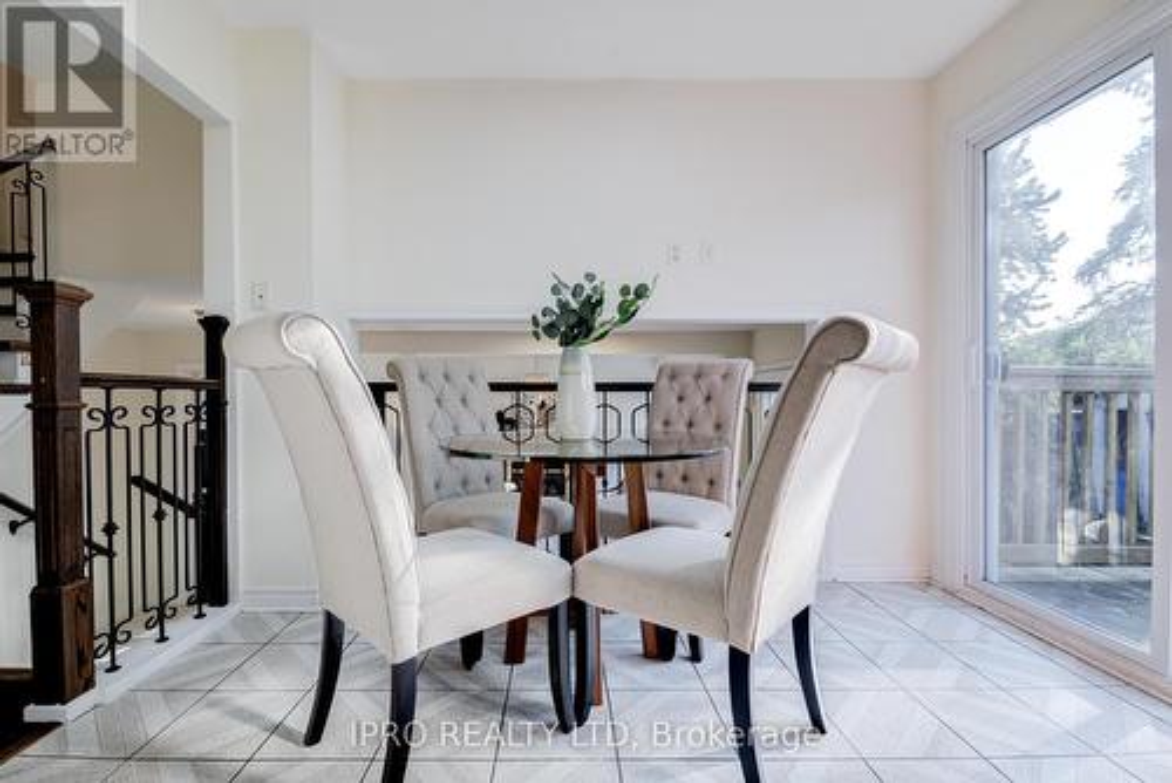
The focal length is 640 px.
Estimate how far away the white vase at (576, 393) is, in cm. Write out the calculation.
Edge pixels: (576, 346), (576, 440)
Physical size ≈ 32.9 cm
Size in pixels = 440 - 346 = 94 px
Depth = focal length · physical size / size in pixels = 640 · 32.9 / 94 = 224.0 cm
